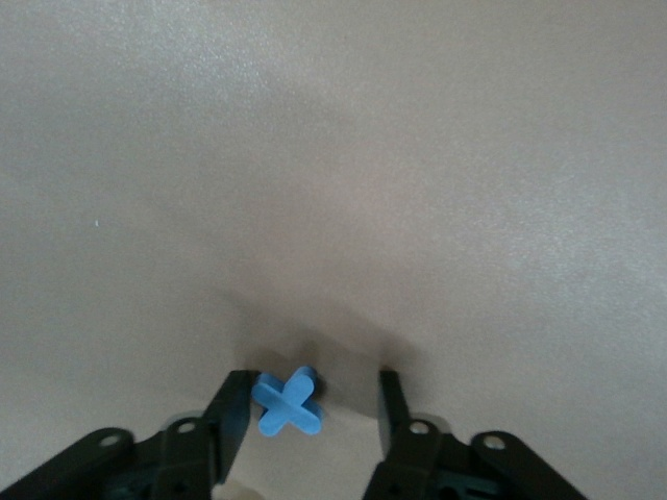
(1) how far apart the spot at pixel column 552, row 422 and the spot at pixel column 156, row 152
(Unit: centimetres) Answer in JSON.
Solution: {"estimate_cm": 17.6}
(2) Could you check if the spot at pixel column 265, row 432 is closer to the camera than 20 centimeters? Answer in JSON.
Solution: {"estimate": true}
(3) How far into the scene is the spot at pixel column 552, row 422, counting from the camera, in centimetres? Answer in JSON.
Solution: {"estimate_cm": 15.0}
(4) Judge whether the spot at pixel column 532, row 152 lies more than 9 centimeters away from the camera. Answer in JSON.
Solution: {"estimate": true}
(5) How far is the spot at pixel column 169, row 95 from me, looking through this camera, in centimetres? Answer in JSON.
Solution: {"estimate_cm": 14.1}
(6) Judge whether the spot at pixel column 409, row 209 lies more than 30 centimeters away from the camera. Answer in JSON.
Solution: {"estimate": false}
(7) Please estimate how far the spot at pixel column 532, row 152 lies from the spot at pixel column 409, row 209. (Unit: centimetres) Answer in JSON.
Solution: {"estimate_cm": 4.5}
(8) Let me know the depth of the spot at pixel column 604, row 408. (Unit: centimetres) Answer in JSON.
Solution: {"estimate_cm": 14.7}
